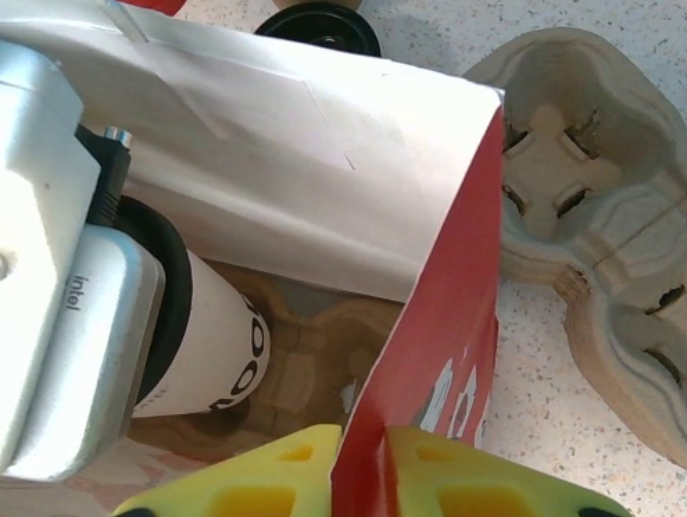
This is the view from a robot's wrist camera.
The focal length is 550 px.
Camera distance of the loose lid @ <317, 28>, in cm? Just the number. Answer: 34.6
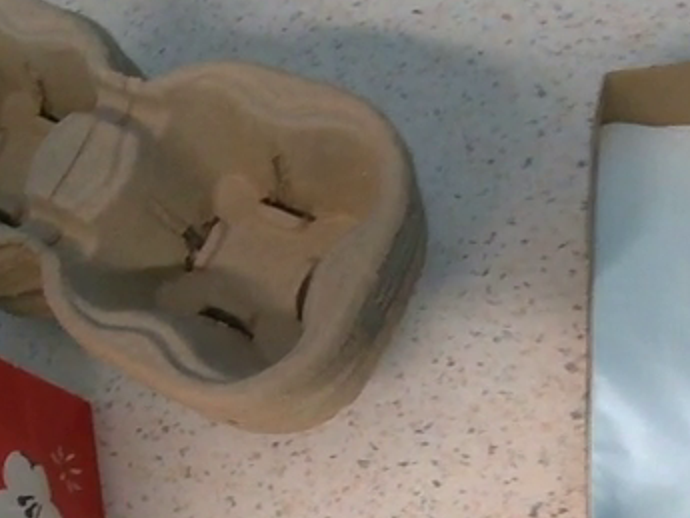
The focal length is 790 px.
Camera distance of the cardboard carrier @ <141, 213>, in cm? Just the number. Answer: 25.6
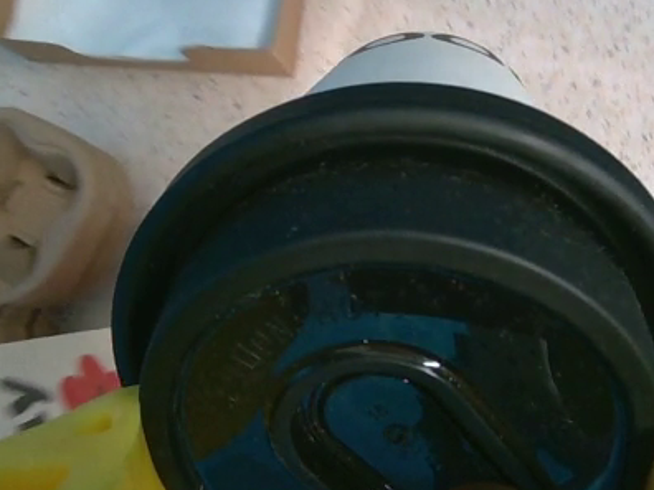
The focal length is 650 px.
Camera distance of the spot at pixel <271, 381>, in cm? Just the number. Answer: 8.8
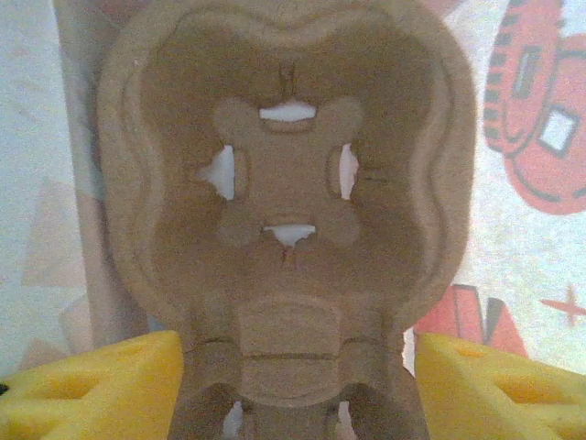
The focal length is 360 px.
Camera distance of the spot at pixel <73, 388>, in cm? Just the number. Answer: 7.1
